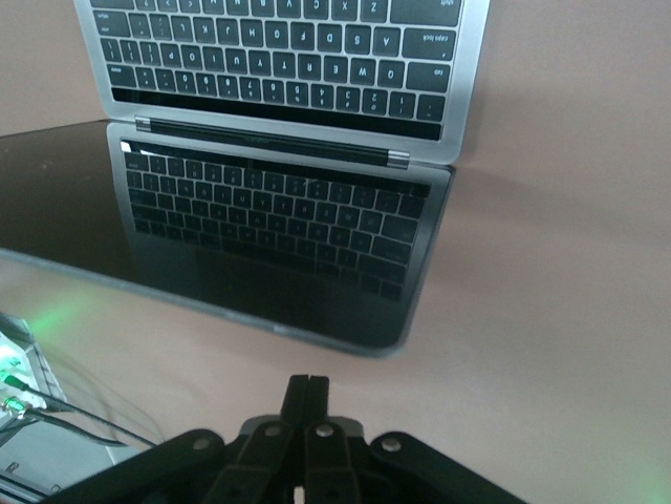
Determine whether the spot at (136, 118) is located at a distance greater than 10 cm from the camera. yes
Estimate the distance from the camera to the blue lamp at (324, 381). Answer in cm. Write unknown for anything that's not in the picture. unknown
